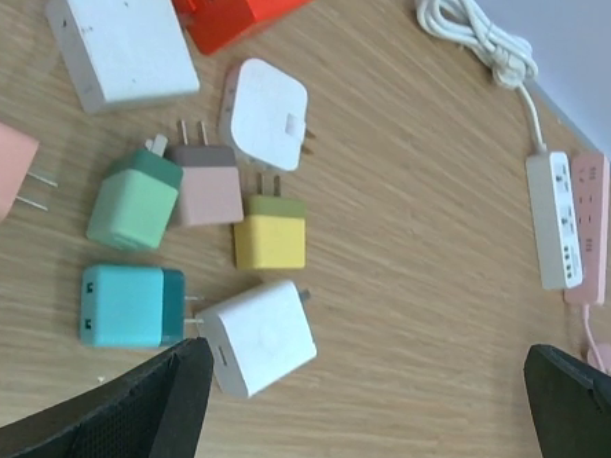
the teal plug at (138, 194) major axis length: 6.1 cm
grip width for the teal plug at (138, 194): 3.7 cm
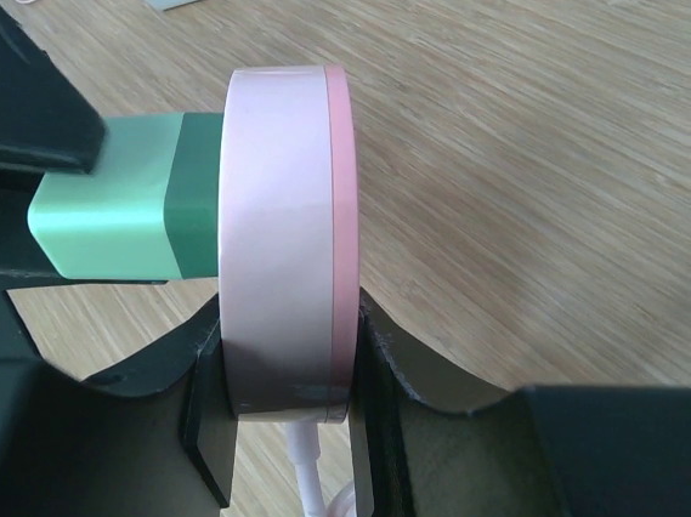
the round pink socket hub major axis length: 8.3 cm
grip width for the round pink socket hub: 2.7 cm
